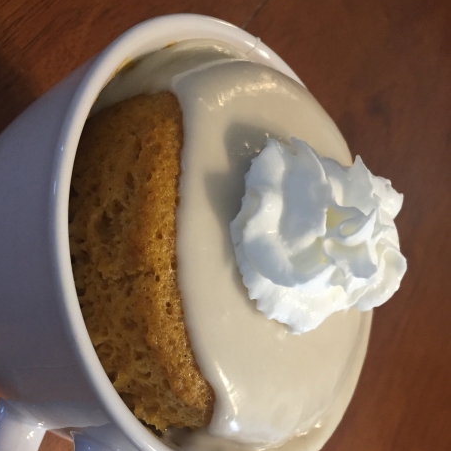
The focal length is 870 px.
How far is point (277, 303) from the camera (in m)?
0.187
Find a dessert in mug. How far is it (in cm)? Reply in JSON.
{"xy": [226, 254], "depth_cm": 18.3}
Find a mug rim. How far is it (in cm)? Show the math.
Pixel: (57, 214)
Opposite edges: (113, 422), (145, 22)
Size in pixels = √((145 − 113)² + (422 − 22)²) = 401 px
Real size ≈ 7.9 cm
Distance from the camera = focal length × real size / size in pixels = 870 × 7.9 / 401 = 17.1 cm
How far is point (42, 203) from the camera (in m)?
0.167
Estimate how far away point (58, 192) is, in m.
0.164
